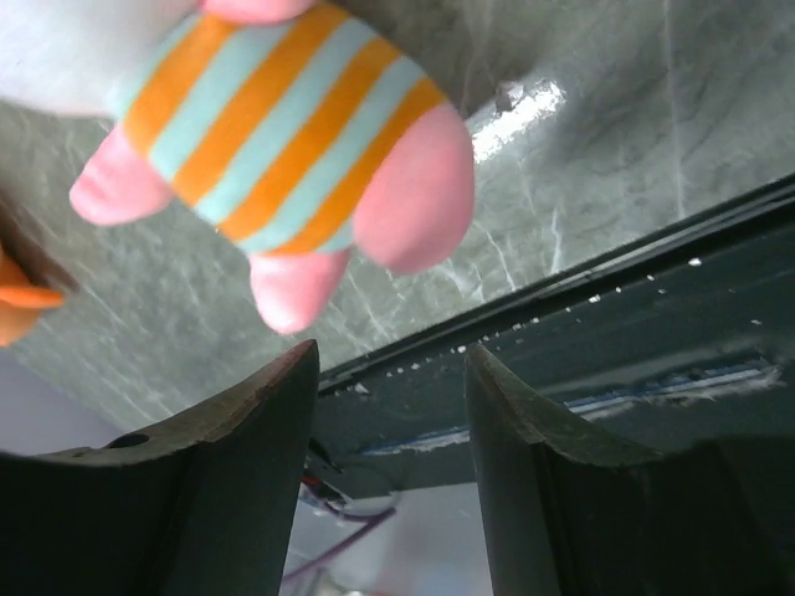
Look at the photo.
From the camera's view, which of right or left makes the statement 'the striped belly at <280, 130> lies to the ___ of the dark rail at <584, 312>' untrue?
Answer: right
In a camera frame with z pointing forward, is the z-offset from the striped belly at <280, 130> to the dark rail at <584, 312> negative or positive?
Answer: positive
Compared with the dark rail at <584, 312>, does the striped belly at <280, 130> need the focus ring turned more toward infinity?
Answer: no
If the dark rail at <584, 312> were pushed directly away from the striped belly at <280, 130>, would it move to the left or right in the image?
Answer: right
